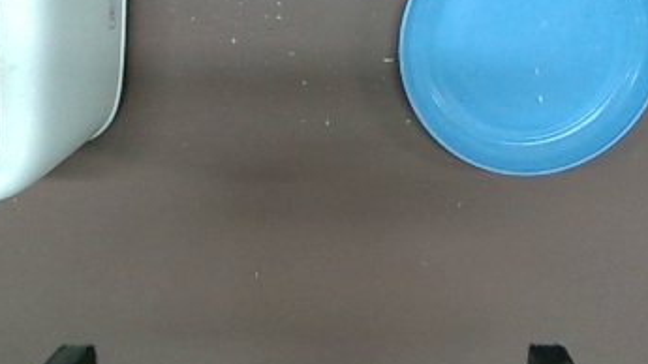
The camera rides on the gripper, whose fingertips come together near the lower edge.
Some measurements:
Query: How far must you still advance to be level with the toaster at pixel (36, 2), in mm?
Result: 229 mm
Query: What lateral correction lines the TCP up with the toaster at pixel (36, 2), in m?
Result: 0.163 m left
